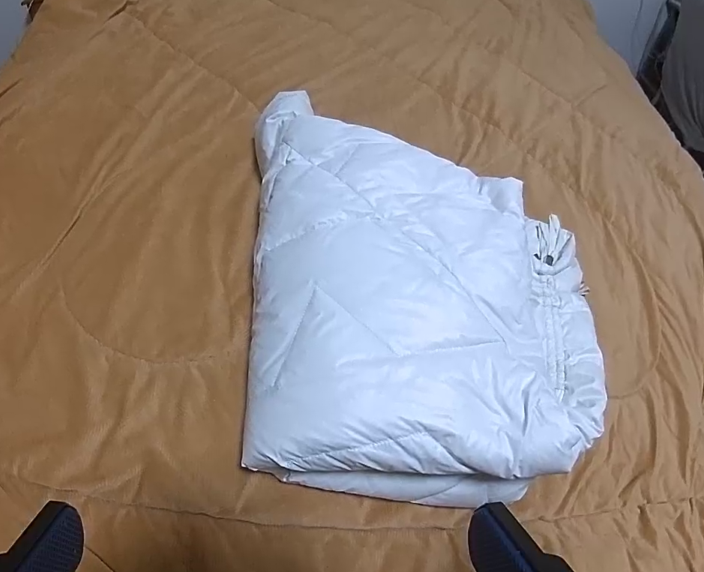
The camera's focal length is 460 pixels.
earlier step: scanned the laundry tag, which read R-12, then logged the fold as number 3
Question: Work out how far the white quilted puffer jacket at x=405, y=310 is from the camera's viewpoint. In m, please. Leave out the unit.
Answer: 0.361

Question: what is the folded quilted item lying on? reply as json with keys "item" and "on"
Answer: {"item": "folded quilted item", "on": "bedspread"}

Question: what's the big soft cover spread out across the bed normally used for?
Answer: keeping warm in bed

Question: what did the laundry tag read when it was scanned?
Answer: the laundry tag read R-12.

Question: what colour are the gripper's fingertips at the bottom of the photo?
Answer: black or very dark blue

